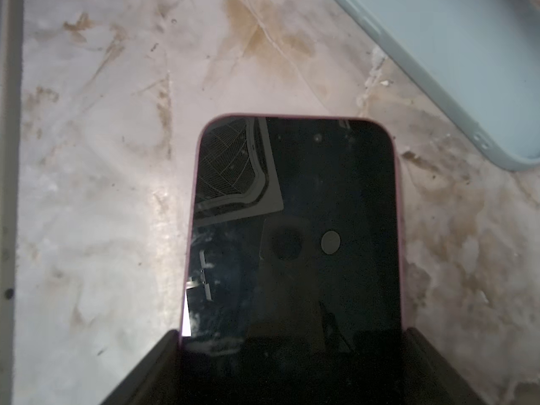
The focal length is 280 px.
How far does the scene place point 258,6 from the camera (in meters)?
0.13

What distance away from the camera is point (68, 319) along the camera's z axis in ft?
0.36

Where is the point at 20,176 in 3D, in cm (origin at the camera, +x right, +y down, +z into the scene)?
(-9.7, -1.0, 11.9)

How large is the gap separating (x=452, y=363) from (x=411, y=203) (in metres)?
0.05

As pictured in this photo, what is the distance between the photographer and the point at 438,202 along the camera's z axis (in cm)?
10.9

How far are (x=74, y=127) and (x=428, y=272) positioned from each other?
15.1cm

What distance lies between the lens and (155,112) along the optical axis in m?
0.12

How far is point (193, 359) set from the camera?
96 mm

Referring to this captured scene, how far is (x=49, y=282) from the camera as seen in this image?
0.11 m

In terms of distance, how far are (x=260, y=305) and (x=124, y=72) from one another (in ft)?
0.35

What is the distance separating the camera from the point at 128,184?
0.383 feet

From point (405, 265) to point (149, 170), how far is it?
10.6 centimetres

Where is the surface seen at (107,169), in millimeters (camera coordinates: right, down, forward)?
(-64, -13, 118)

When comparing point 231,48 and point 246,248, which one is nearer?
point 246,248

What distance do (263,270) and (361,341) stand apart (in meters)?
0.04

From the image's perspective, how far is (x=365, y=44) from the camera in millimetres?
124

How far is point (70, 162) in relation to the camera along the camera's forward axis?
0.12 meters

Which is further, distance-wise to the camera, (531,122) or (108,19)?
(108,19)

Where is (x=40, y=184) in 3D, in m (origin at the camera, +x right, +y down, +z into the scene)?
(-0.089, -0.007, 0.118)

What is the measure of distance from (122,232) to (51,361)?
4.4cm

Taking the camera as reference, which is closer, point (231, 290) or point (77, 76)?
point (231, 290)
